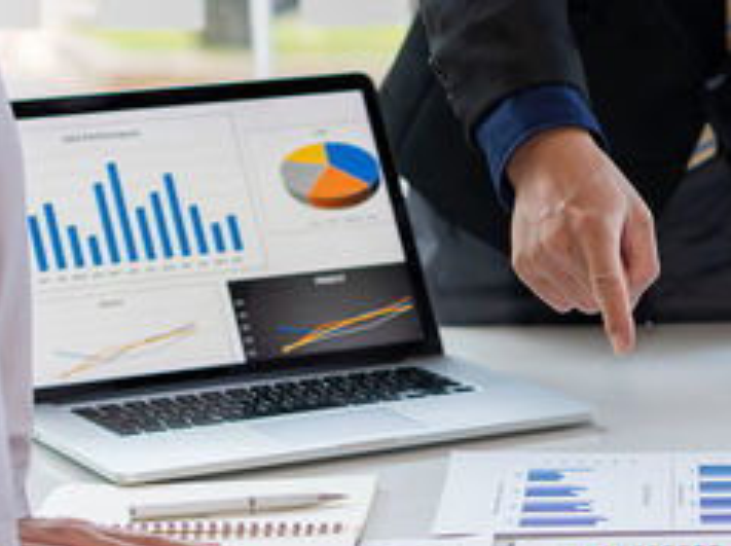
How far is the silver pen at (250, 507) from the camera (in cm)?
143.4
